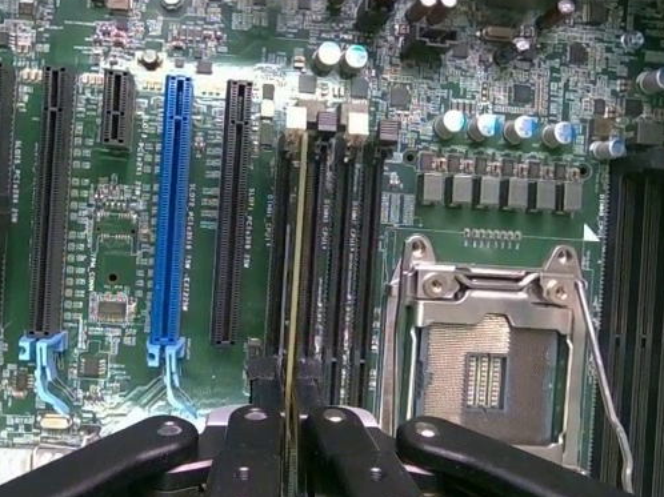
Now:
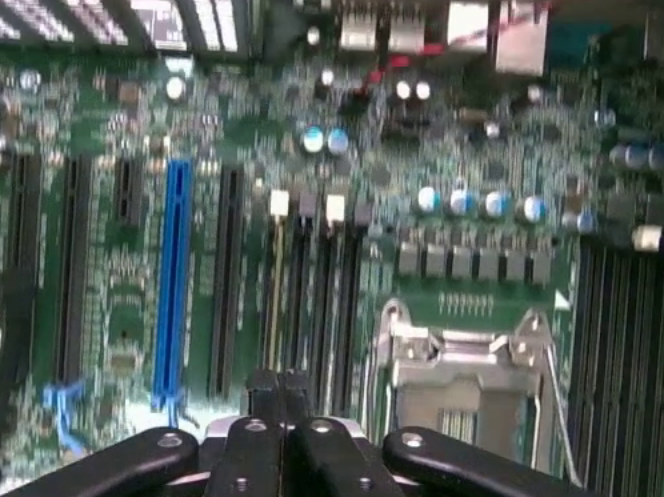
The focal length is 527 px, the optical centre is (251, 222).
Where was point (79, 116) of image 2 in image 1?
[59, 25]
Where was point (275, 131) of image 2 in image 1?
[284, 47]
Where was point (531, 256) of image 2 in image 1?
[561, 183]
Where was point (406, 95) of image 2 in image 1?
[431, 2]
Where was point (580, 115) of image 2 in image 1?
[607, 36]
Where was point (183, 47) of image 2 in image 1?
out of view
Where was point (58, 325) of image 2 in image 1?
[35, 266]
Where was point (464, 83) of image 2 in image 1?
out of view
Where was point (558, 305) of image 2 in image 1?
[586, 239]
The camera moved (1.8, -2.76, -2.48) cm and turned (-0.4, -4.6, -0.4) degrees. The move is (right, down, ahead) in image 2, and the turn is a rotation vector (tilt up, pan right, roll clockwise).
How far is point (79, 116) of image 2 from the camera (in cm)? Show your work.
In image 1: (59, 25)
Lens distortion: small
Without the rotation = (59, 25) rotated by (0.4, 4.6, 0.4) degrees = (107, 25)
Shift in y = 25 - 116 = -91 px
Pixels from centre = 25 - 222 = -197 px
Depth = (focal length × move down - pixels from centre × move ahead) / shift = (527 × (-2.76) - (-197) × (-2.48)) / (-91) = (-1454.52 - 488.56) / (-91) = -1943.08 / (-91) = 21.4 cm
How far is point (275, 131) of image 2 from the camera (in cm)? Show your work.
In image 1: (284, 47)
Lens distortion: small
Without the rotation = (284, 47) rotated by (0.4, 4.6, 0.4) degrees = (328, 42)
Shift in y = 42 - 131 = -89 px
Pixels from centre = 42 - 222 = -180 px
Depth = (focal length × move down - pixels from centre × move ahead) / shift = (527 × (-2.76) - (-180) × (-2.48)) / (-89) = (-1454.52 - 446.4) / (-89) = -1900.92 / (-89) = 21.4 cm
